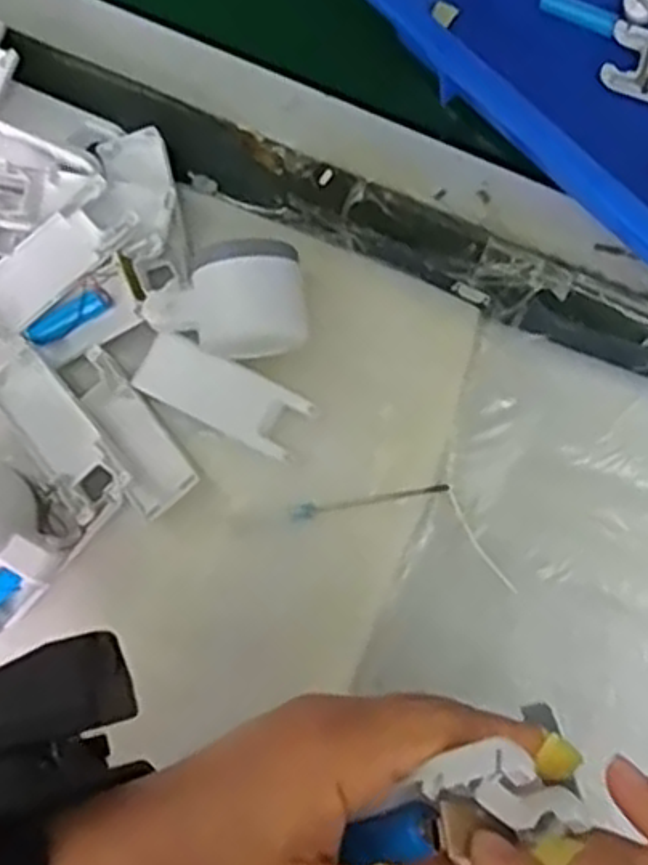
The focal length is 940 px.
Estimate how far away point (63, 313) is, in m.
0.529
